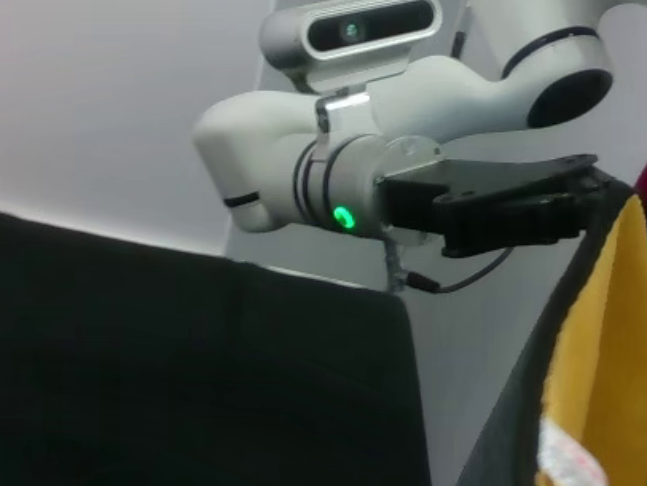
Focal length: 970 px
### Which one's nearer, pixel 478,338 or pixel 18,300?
pixel 18,300

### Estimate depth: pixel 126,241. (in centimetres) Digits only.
96.2

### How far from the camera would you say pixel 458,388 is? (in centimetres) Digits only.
117.6

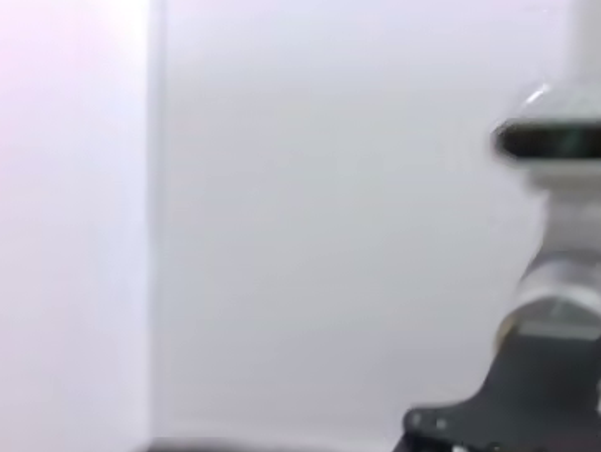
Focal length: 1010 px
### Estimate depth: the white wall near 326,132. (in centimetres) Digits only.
90.2

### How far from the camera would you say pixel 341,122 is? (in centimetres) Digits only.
89.9

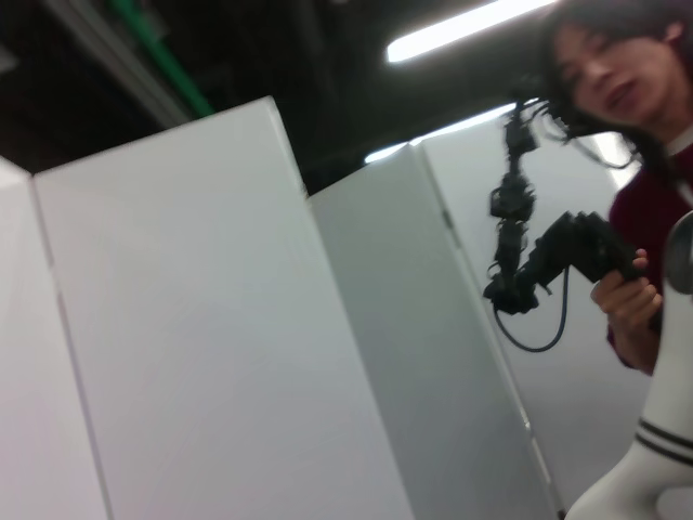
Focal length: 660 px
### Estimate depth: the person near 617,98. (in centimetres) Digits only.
92.1

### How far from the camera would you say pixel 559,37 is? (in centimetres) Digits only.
93.5

